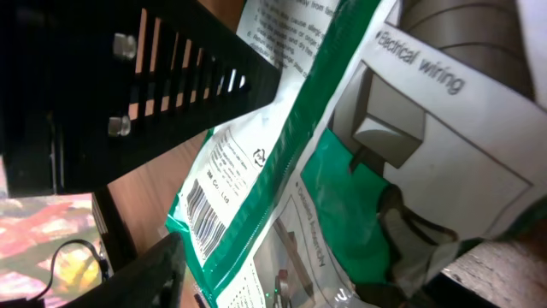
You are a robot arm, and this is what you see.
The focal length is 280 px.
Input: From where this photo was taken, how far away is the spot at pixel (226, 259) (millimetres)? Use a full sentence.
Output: In camera coordinates, the spot at pixel (226, 259) has a depth of 162 mm.
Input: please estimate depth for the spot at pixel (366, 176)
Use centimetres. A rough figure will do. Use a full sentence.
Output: The range from the camera to the spot at pixel (366, 176) is 9 cm.
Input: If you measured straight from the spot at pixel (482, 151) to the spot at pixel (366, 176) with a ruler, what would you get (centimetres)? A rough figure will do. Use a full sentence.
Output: The straight-line distance between the spot at pixel (482, 151) and the spot at pixel (366, 176) is 3 cm.
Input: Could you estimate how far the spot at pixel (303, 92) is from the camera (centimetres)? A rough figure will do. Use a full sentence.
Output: The z-distance from the camera to the spot at pixel (303, 92) is 11 cm.
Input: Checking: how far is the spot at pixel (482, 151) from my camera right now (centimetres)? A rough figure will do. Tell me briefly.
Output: The spot at pixel (482, 151) sits 7 cm from the camera.
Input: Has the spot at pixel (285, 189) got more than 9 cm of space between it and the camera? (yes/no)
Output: yes
